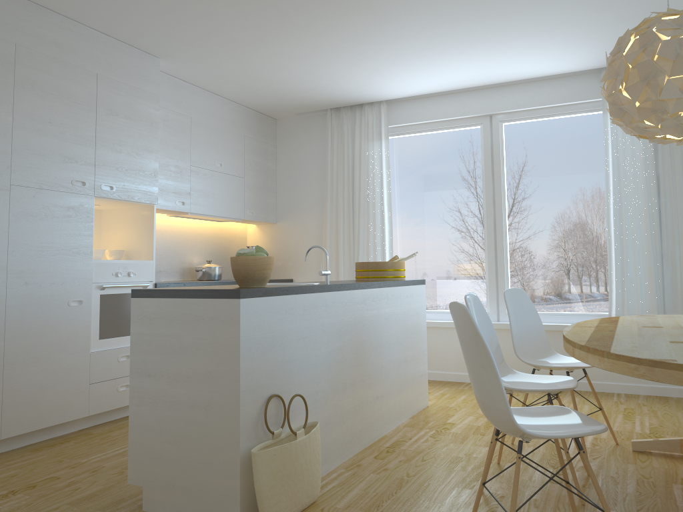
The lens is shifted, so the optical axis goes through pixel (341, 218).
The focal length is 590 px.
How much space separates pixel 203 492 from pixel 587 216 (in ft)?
13.1

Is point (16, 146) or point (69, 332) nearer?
point (16, 146)

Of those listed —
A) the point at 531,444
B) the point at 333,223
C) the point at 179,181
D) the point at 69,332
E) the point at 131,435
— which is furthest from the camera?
the point at 333,223

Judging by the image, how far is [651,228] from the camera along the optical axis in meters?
4.72

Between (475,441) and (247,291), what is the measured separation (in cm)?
189

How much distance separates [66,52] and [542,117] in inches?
154

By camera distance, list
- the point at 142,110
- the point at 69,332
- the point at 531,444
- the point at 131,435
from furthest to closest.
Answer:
the point at 142,110 > the point at 69,332 > the point at 531,444 > the point at 131,435

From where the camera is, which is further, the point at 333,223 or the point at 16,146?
the point at 333,223

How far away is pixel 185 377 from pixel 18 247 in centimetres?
166

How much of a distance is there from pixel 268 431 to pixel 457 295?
3.35 metres

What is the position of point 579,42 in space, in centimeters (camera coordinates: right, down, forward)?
(178, -132, 441)

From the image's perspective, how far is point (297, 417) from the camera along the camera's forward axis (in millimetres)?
2757

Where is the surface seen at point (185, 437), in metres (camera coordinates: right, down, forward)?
(-0.65, 0.91, 2.47)

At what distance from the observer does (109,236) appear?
15.4 ft

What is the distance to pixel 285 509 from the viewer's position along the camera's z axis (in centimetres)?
237

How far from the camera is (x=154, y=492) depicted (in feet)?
8.28

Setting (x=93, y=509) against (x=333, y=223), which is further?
(x=333, y=223)

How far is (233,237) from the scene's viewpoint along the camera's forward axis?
20.8 ft

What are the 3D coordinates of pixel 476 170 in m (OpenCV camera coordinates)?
(1.27, -0.46, 5.57)

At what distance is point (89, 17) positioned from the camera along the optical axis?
3880mm

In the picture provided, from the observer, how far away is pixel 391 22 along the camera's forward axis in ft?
13.2

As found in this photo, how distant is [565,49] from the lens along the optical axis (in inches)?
179

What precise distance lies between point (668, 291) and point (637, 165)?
40.5 inches
